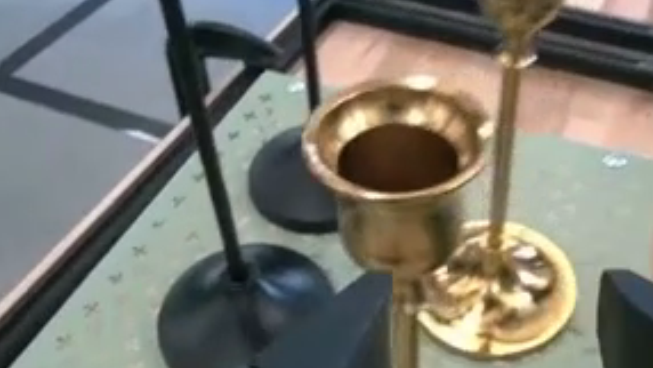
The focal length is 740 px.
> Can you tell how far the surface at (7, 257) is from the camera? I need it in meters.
1.753 meters.
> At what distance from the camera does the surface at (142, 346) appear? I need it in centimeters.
30.6 centimeters.
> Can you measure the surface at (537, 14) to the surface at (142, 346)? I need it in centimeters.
20.1 centimeters.
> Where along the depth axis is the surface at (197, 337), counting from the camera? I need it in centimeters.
29.1 centimeters.
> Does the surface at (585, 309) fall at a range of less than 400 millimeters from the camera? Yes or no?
Yes.
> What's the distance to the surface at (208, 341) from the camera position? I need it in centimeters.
28.9 centimeters.
